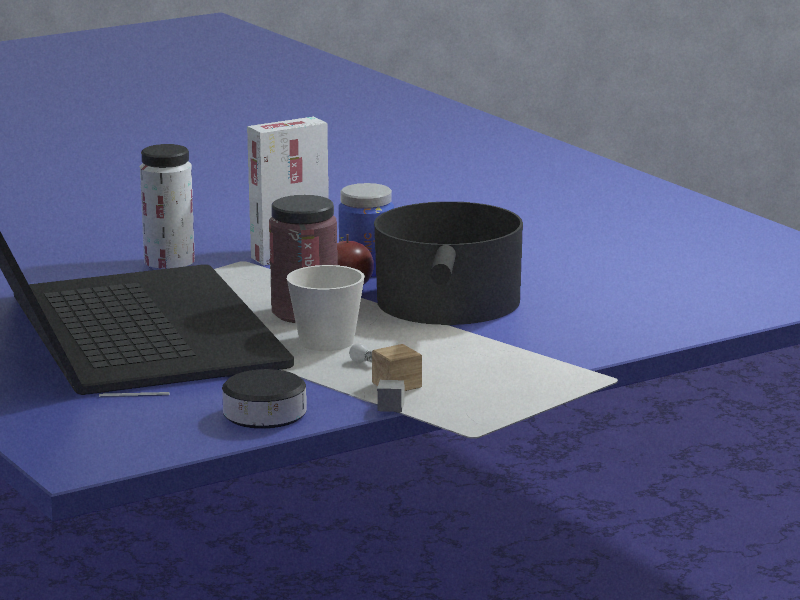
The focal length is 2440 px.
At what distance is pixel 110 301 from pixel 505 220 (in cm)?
46.5

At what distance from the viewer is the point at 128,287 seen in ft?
9.299

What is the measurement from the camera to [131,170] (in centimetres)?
336.2

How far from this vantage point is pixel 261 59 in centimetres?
399.0

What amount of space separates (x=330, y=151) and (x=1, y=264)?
83.2 centimetres

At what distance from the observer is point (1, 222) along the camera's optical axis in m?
3.135

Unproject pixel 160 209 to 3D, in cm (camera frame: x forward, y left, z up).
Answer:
(290.4, 28.5, 10.8)

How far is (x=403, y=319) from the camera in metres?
2.758

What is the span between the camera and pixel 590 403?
420.6 centimetres

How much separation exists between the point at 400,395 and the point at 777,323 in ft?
1.640

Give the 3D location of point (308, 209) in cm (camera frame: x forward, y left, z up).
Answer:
(271.2, 10.2, 10.1)

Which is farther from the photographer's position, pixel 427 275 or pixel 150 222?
pixel 150 222

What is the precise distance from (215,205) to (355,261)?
16.61 inches

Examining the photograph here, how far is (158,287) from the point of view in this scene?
9.306ft

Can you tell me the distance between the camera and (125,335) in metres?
2.680

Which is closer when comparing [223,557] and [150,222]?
[150,222]

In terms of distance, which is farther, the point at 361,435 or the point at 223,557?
the point at 223,557
